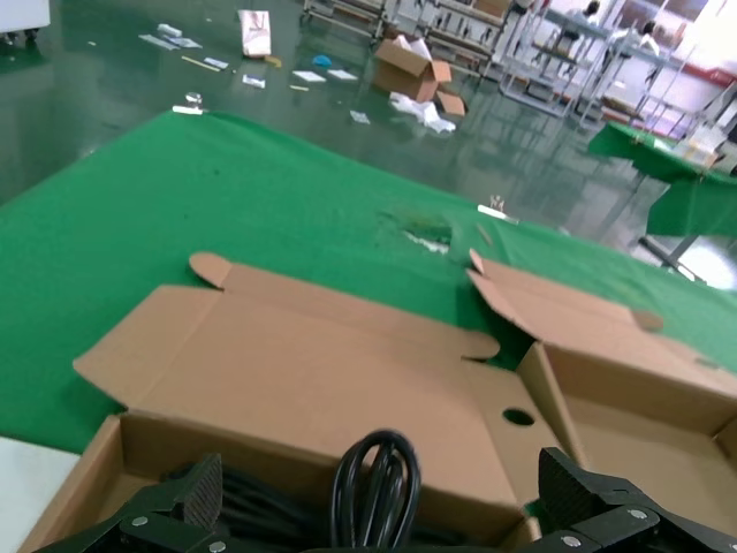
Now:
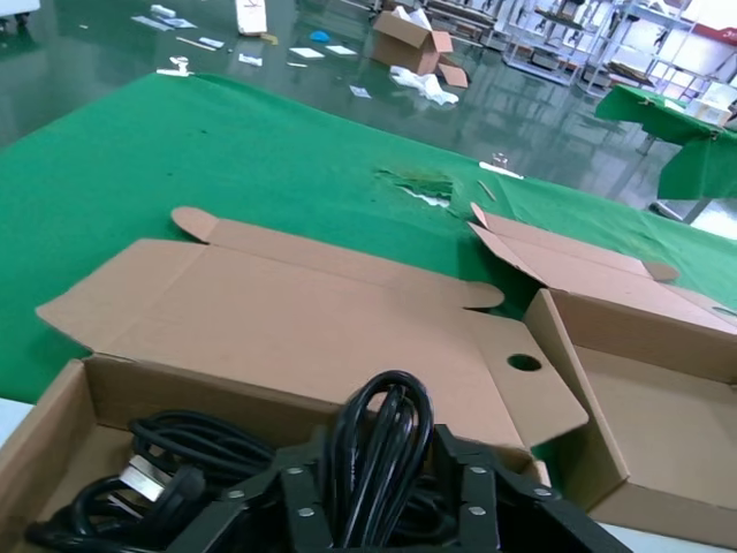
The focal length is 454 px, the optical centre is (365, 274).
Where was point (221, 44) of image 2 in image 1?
[226, 65]
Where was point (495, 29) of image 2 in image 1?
[493, 60]
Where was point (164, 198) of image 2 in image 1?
[181, 241]
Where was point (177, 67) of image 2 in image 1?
[192, 104]
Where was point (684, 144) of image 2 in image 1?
[672, 182]
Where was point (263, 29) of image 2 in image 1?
[267, 51]
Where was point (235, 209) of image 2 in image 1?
[247, 253]
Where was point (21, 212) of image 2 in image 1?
[48, 255]
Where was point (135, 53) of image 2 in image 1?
[140, 70]
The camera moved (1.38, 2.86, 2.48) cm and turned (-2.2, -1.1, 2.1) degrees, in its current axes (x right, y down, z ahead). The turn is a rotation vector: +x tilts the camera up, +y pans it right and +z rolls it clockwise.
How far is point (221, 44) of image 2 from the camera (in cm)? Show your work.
Match in image 1: (226, 65)
Lens distortion: small
Without the rotation = (226, 65) rotated by (2.2, 1.1, -2.1) degrees = (225, 50)
Disparity in y = 50 - 44 = 6 px, too small to triangulate
Depth by eye: about 335.8 cm
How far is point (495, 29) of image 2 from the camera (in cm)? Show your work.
Match in image 1: (493, 60)
Lens distortion: small
Without the rotation = (493, 60) rotated by (2.2, 1.1, -2.1) degrees = (497, 32)
Disparity in y = 32 - 29 = 3 px, too small to triangulate
Depth by eye: about 634.7 cm
